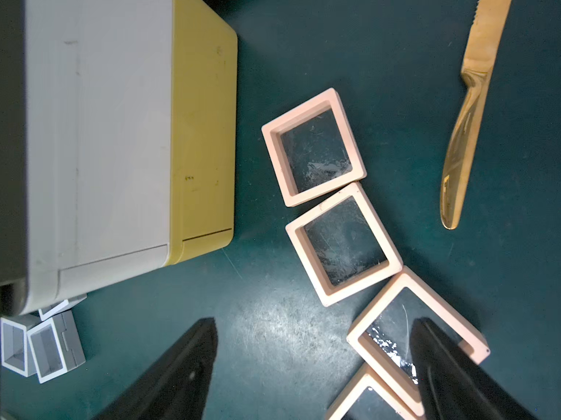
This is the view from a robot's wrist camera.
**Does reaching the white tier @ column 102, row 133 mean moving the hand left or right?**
left

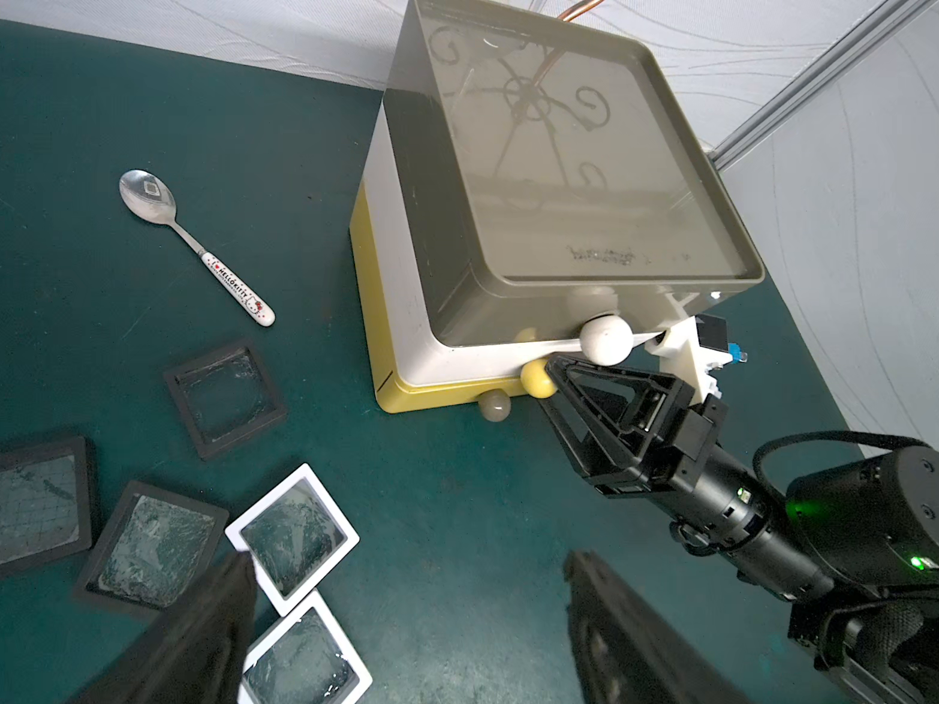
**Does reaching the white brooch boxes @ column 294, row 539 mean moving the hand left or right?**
left

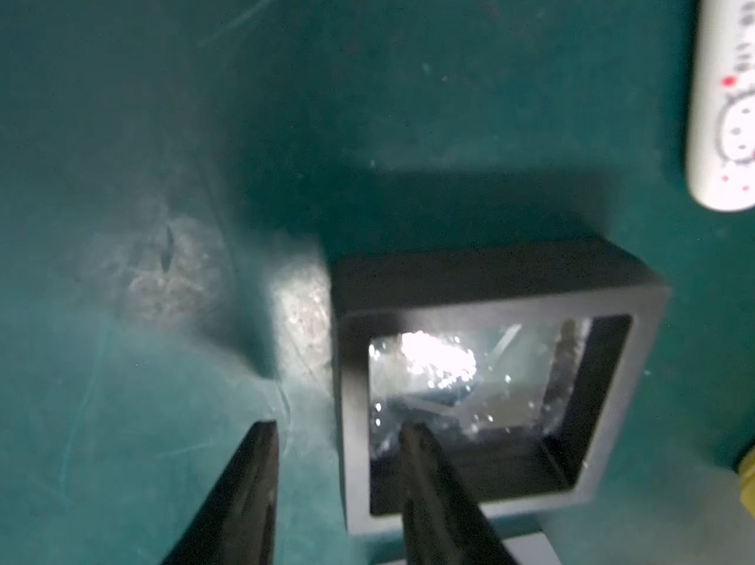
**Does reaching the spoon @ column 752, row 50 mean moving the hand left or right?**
right

